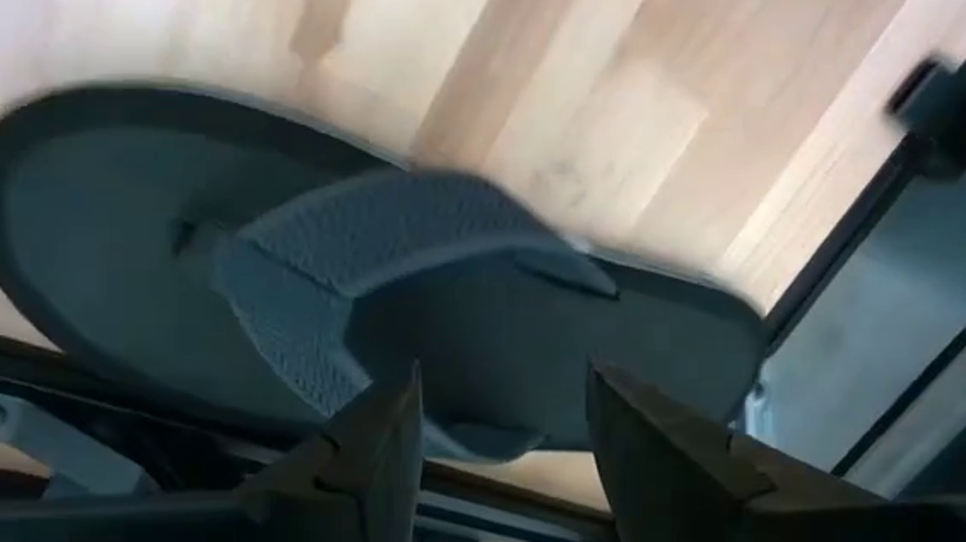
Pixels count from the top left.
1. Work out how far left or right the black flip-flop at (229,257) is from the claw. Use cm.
6.9 cm to the left
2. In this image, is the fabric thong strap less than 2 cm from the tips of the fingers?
no
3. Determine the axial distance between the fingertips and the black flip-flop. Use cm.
about 3.9 cm
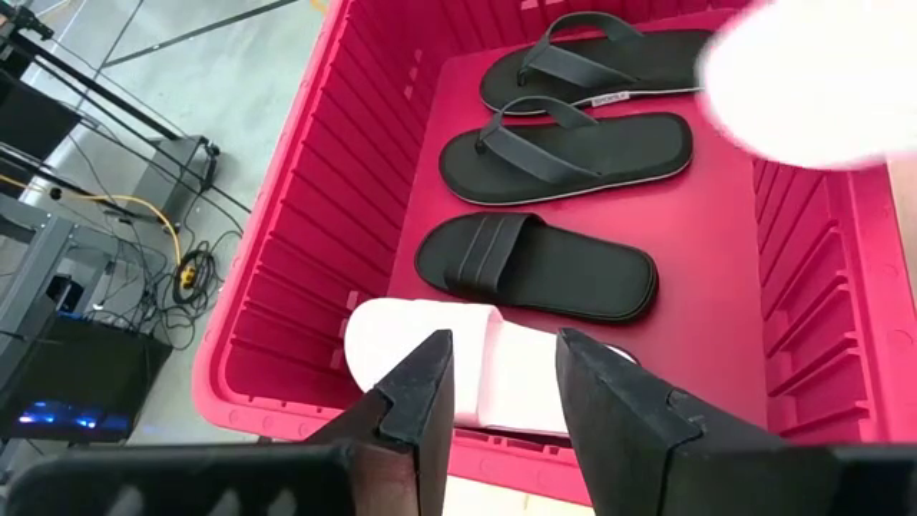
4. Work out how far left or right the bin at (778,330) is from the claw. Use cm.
23.7 cm to the right
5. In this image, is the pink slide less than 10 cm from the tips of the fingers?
no
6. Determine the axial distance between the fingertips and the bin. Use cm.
about 22.5 cm
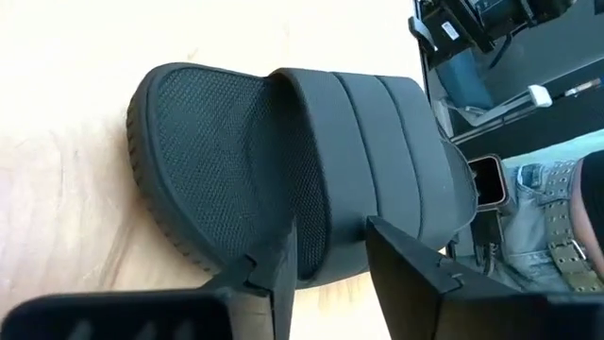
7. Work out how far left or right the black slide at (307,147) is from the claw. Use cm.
0.9 cm to the left
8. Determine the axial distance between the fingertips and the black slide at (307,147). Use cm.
about 1.5 cm
